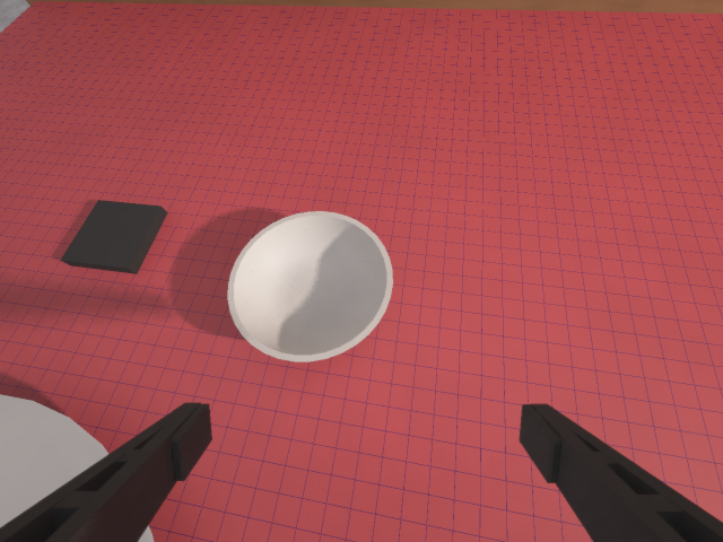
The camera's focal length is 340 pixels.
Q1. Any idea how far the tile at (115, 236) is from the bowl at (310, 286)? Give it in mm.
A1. 131

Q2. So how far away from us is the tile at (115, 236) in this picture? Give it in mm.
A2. 214

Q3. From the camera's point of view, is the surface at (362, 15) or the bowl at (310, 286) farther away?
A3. surface at (362, 15)

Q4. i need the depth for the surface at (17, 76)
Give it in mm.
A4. 317

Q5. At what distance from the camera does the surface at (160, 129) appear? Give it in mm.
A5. 270

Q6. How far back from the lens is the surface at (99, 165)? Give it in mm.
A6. 255

